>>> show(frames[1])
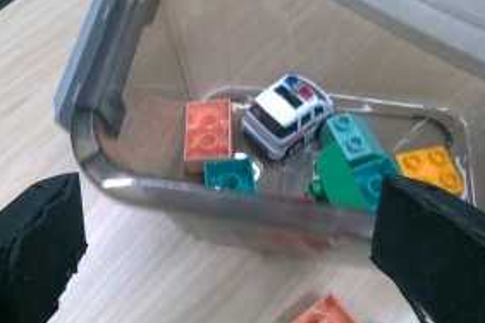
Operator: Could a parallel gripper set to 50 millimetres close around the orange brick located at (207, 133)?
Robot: yes
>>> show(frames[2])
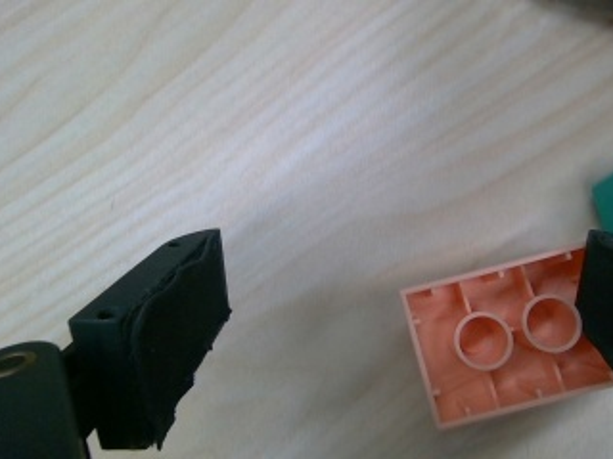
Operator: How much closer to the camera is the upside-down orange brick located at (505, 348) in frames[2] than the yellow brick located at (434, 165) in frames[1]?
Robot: 130 millimetres
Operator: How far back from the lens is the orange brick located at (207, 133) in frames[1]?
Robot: approximately 259 millimetres
